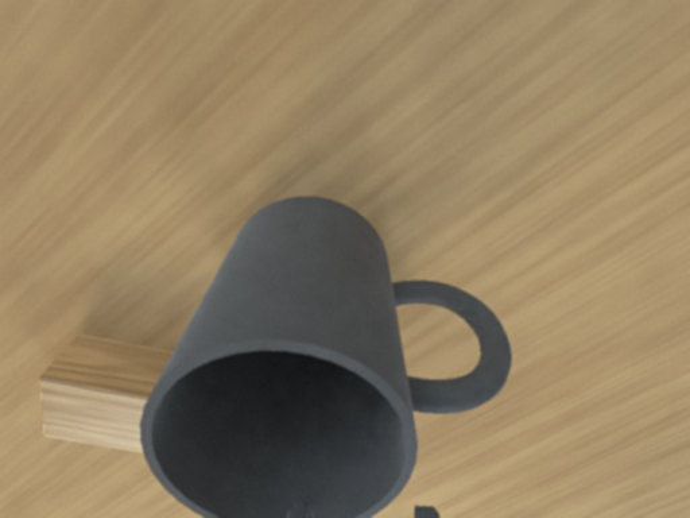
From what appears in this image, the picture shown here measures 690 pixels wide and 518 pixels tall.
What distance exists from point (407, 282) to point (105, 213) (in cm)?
13.5

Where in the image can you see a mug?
(305,405)

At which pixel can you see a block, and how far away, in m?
(100, 391), 0.202 m

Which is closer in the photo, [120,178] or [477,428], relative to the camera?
[120,178]

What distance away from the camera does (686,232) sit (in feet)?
0.664

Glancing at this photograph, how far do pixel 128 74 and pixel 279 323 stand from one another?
12.7 centimetres

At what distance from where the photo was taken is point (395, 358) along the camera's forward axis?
127 millimetres

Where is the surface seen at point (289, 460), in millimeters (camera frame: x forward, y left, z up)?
(160, 20, -70)

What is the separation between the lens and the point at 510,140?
185 mm

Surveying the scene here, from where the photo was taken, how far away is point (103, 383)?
8.07 inches

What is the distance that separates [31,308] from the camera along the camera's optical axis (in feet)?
0.735

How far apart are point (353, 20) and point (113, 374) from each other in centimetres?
18.4

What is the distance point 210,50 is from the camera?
0.562 feet

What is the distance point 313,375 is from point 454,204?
96 mm

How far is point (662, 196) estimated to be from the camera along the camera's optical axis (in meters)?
0.195

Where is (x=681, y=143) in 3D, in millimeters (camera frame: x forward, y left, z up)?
(185, -136, 47)

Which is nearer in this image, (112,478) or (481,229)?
(481,229)

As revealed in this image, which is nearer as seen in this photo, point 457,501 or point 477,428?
point 477,428

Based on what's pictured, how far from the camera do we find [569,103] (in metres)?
0.178
